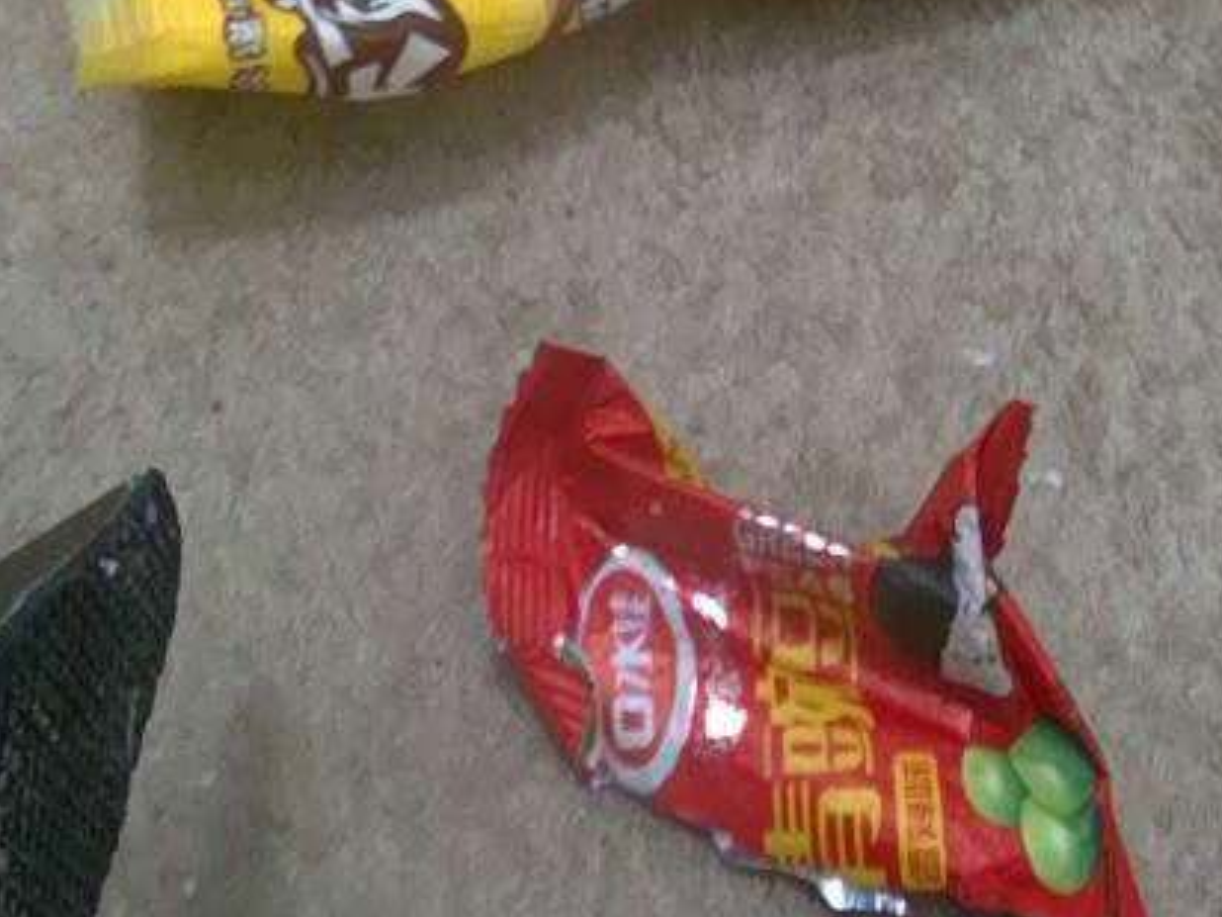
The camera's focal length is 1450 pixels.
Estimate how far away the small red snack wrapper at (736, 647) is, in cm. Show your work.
Actual size ≈ 6.0 cm
Edge pixels: (484, 614), (1069, 692)
Size in the image = √((1069 − 484)² + (692 − 614)²) = 590 px
Depth = focal length × actual size / size in the image = 1450 × 6.0 / 590 = 14.7 cm
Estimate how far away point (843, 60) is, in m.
0.202
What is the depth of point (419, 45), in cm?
16.2
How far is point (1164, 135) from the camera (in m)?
0.208
